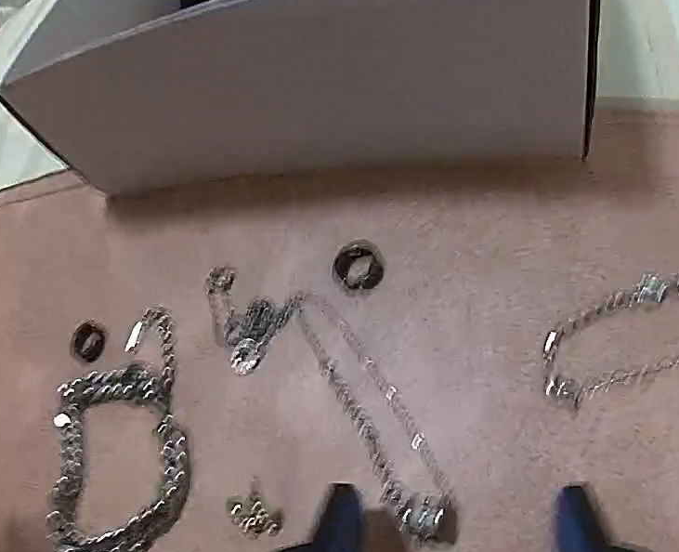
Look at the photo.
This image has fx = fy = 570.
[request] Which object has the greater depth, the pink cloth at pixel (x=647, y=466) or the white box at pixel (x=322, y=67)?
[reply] the white box
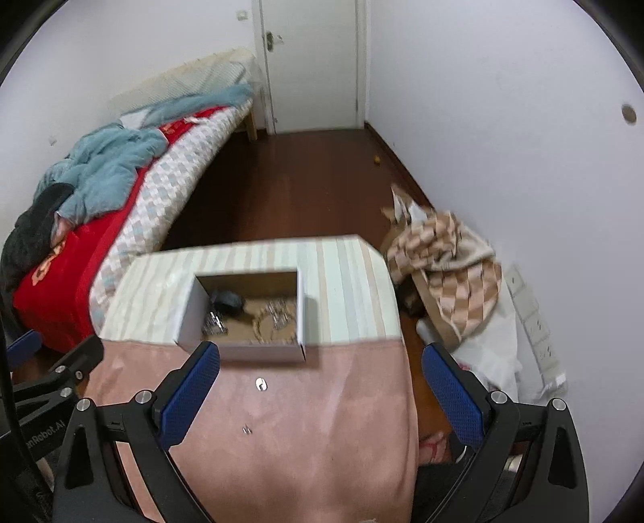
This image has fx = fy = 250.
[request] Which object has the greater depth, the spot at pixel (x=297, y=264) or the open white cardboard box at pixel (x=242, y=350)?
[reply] the spot at pixel (x=297, y=264)
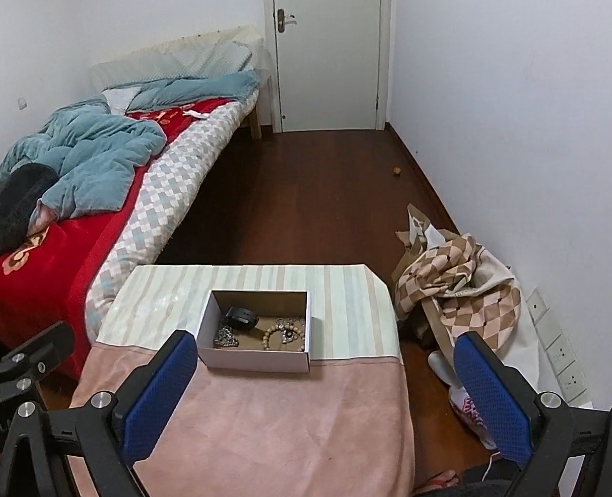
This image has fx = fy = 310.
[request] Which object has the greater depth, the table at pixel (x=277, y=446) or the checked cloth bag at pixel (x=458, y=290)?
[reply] the checked cloth bag
